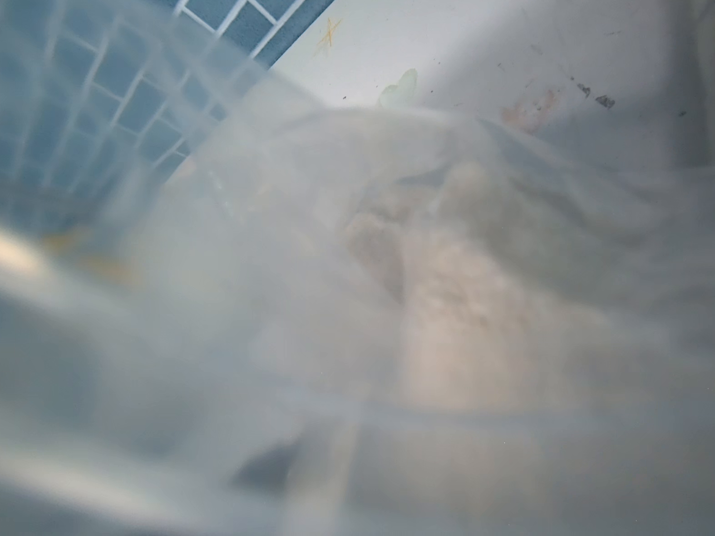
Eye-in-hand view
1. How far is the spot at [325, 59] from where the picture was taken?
Approx. 324 mm
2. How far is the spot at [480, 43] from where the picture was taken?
Approx. 200 mm
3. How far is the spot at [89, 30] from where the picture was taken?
Approx. 388 mm
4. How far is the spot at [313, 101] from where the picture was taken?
Approx. 317 mm
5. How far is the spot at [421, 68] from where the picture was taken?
Approx. 231 mm
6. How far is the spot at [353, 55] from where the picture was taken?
Approx. 292 mm
